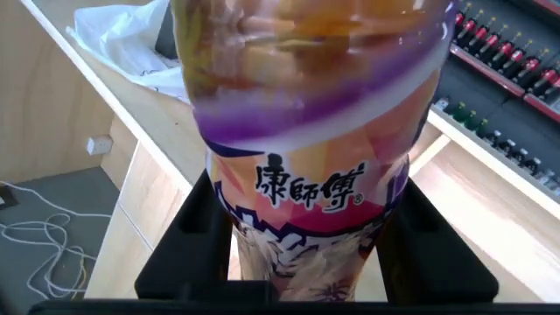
> What depth would a depth sensor at the camera report for pixel (474, 296) in mm? Number only.
64
> What depth would a depth sensor at the camera report for pixel (170, 101) in mm? Number only.
447
> What depth would a depth sensor at the camera report for pixel (467, 171) in mm? Number only.
610
> What depth would a depth sensor at the camera report for pixel (27, 285) in mm? Number only.
1007
> What depth would a depth sensor at the camera report for pixel (430, 248) in mm? Number only.
75
> What depth would a depth sensor at the camera report for pixel (483, 273) in mm? Number only.
69
